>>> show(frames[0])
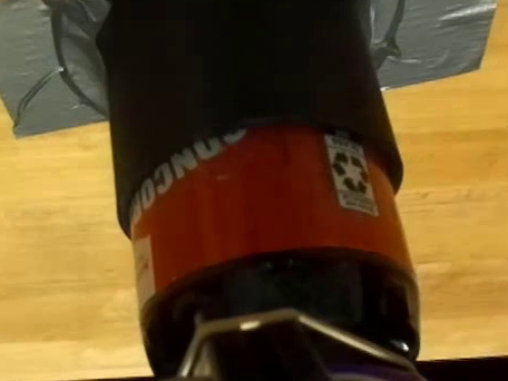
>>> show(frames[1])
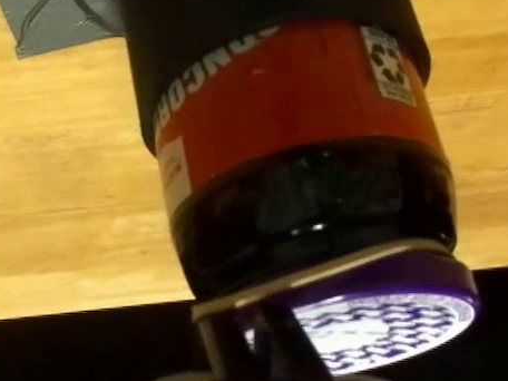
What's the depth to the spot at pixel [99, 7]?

28.3 cm.

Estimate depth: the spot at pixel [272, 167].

18.9 cm.

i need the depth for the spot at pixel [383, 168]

19.5 cm.

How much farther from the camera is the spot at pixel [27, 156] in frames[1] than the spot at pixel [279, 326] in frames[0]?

20.1 cm.

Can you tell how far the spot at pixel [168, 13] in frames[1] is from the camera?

21.6 cm.

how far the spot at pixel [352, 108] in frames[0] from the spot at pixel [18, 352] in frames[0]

33.5 cm.

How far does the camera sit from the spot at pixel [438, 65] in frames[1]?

37.2 cm.

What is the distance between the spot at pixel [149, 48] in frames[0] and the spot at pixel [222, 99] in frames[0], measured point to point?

3.0 cm.

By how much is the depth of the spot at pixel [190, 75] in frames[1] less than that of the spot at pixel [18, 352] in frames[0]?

27.8 cm.

